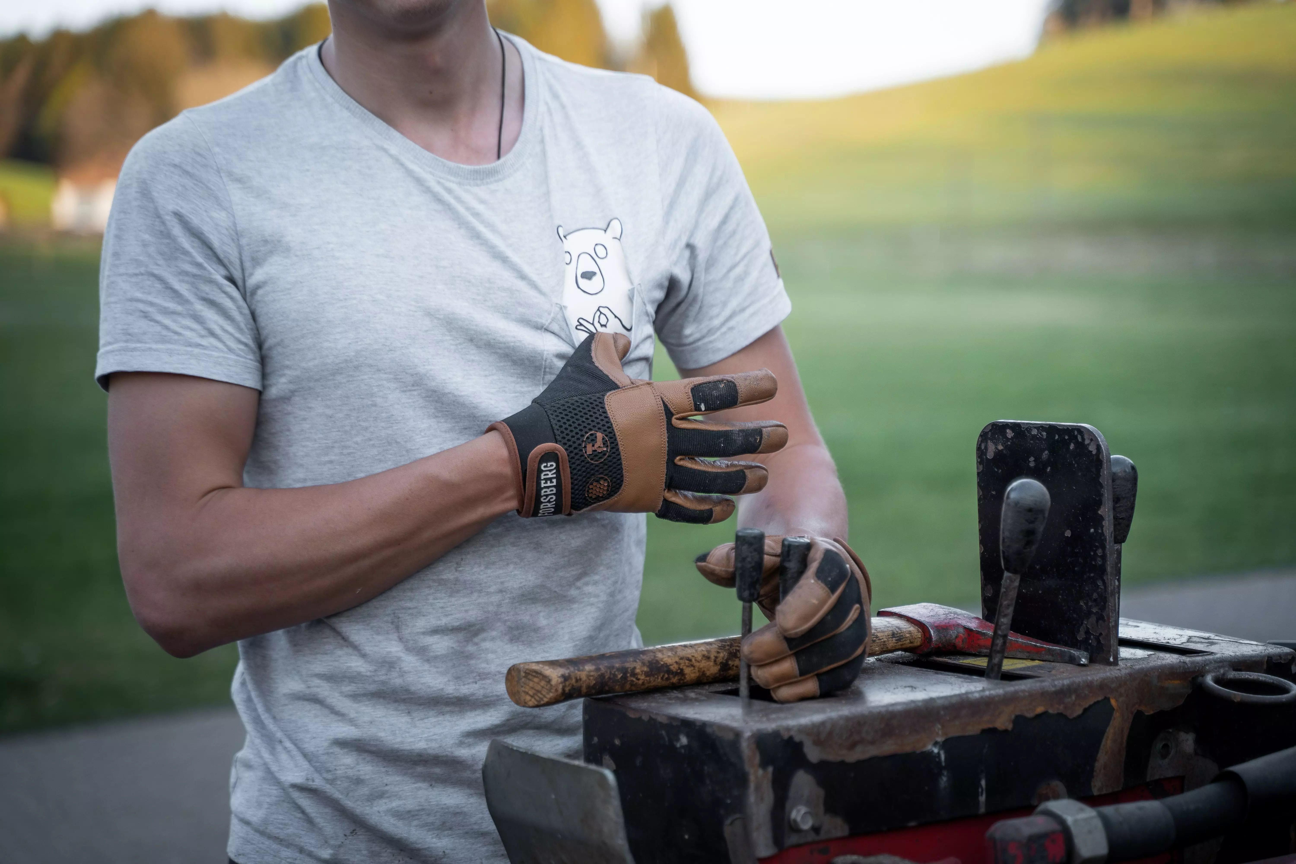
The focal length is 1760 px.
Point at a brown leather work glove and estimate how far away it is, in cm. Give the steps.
Pixel: (636, 439)
Edge pixels: (489, 426), (787, 439)
Size in pixels = sqrt((787 - 489)^2 + (439 - 426)^2) = 298 px
Physical size: about 21.3 cm
Distance = focal length * physical size / size in pixels = 1760 * 21.3 / 298 = 125.8 cm
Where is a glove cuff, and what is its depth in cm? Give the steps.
Pixel: (537, 462)
Edge pixels: (520, 411), (553, 514)
Size in pixels = sqrt((553 - 520)^2 + (514 - 411)^2) = 108 px
Physical size: about 7.7 cm
Distance = focal length * physical size / size in pixels = 1760 * 7.7 / 108 = 125.5 cm
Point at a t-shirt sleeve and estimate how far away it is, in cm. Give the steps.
Pixel: (709, 242)
Edge pixels: (686, 97), (727, 354)
Size in pixels = sqrt((727 - 686)^2 + (354 - 97)^2) = 260 px
Physical size: about 21.7 cm
Distance = focal length * physical size / size in pixels = 1760 * 21.7 / 260 = 146.9 cm
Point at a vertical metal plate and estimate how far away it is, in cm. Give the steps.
Pixel: (1067, 539)
Edge pixels: (1030, 423), (1090, 661)
Size in pixels = sqrt((1090 - 1030)^2 + (661 - 423)^2) = 245 px
Physical size: about 17.4 cm
Distance = focal length * physical size / size in pixels = 1760 * 17.4 / 245 = 125.0 cm
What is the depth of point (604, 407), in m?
1.248
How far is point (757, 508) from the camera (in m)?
1.442
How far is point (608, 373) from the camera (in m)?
1.272
